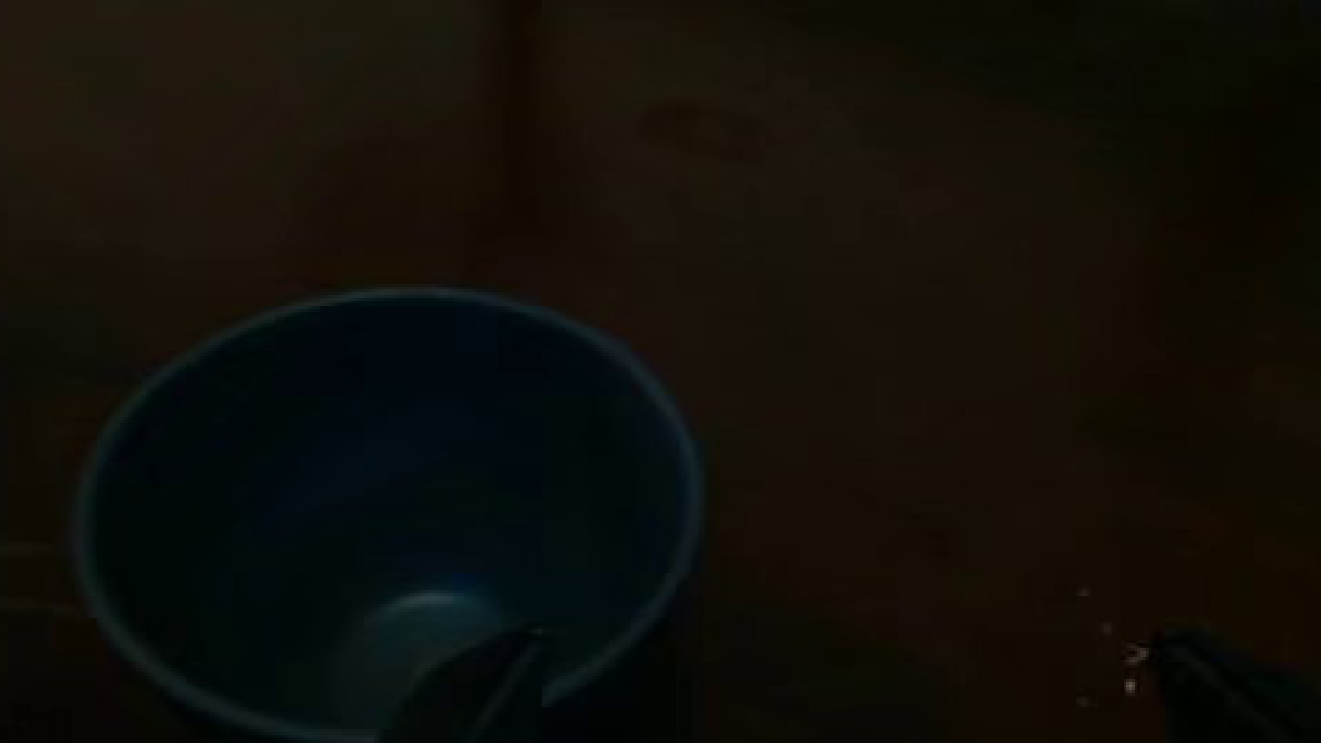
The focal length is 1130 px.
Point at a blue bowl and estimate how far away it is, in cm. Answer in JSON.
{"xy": [371, 480], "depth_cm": 22.1}
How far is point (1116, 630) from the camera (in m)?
0.26
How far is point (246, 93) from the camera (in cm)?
39.1
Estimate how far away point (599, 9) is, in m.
0.47
